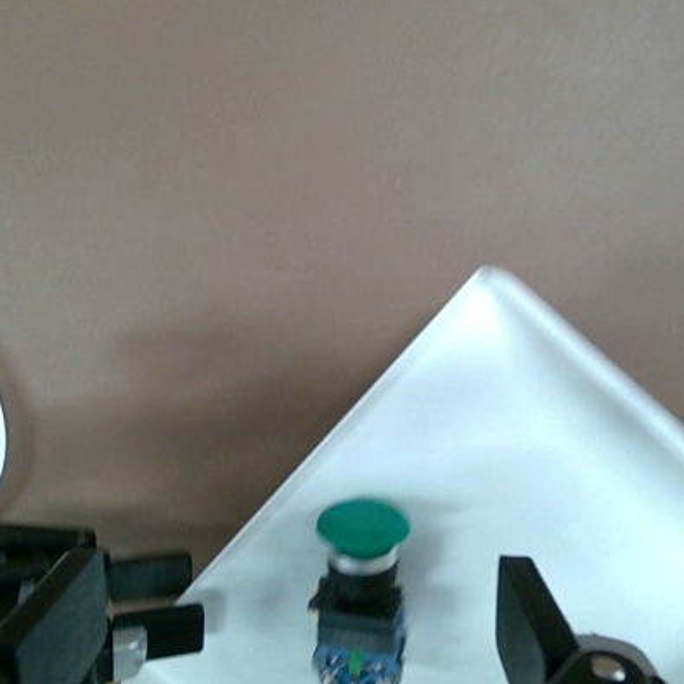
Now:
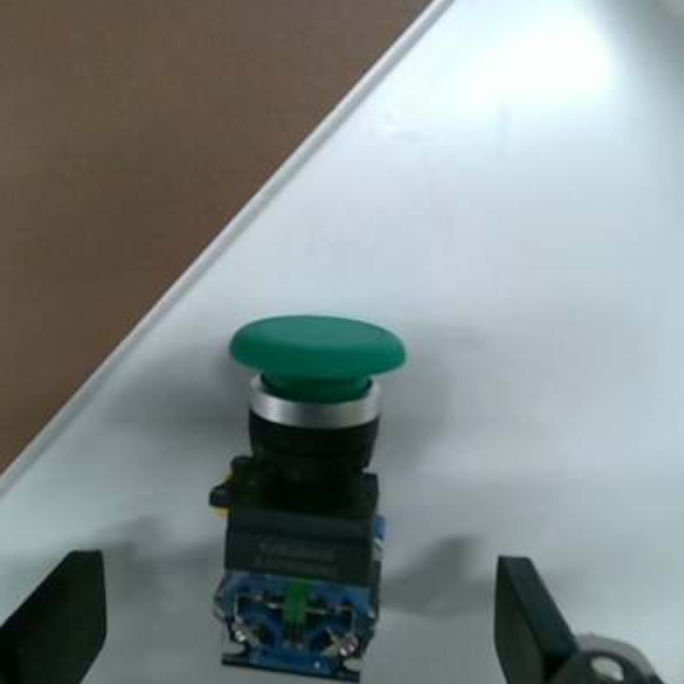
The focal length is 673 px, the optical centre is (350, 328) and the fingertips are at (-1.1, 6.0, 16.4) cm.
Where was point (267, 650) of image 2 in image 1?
out of view
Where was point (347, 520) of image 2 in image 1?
[381, 619]
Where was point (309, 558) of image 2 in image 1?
[361, 640]
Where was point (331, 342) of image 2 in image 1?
[370, 527]
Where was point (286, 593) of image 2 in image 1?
[350, 658]
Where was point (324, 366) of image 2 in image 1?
[367, 540]
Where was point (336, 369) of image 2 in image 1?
[373, 541]
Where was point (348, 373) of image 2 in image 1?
[379, 543]
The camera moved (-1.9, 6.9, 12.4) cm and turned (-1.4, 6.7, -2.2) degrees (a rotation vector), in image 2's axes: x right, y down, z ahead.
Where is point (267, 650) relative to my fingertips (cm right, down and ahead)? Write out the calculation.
Match in image 1: out of view, so can't triangulate
Depth ≈ 16.5 cm
Right of the camera = (x - centre x) × depth / focal length = (267 - 350) × 16.5 / 673 = -2.0 cm
Down from the camera = (y - centre y) × depth / focal length = (650 - 328) × 16.5 / 673 = 7.9 cm
Offset = (right, down, depth) - fingertips = (-2.0, 7.9, 16.5) - (-1.1, 6.0, 16.4) = (-0.9, 1.9, 0.1) cm
Between the fingers? no
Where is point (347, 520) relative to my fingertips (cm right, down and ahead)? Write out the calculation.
Match in image 1: (381, 619)
Lens distortion: small
Corrected for the turn = (381, 619) rotated by (1.4, -6.7, 2.2) degrees = (291, 600)
Parallax in y = 600 - 520 = 80 px
Pixels from centre = 600 - 328 = 272 px
Depth = (focal length × move down - pixels from centre × move ahead) / parallax = (673 × 6.9 - 272 × 12.4) / 80 = (4643.7 - 3372.8) / 80 = 1270.9 / 80 = 15.9 cm
Right of the camera = (x - centre x) × depth / focal length = (347 - 350) × 15.9 / 673 = -0.1 cm
Down from the camera = (y - centre y) × depth / focal length = (520 - 328) × 15.9 / 673 = 4.5 cm
Offset = (right, down, depth) - fingertips = (-0.1, 4.5, 15.9) - (-1.1, 6.0, 16.4) = (1.0, -1.5, -0.5) cm
Between the fingers? maybe
